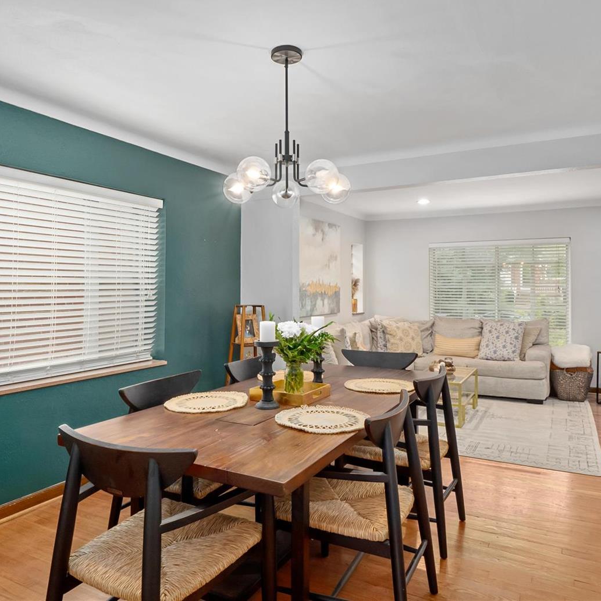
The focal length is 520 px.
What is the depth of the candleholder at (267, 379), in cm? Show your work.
Endpoints: (266, 341), (267, 409)
Real span ≈ 29.3 cm
Apparent span = sqrt((267 - 266)^2 + (409 - 341)^2) = 68 px
Distance = focal length * real span / apparent span = 520 * 29.3 / 68 = 224.1 cm
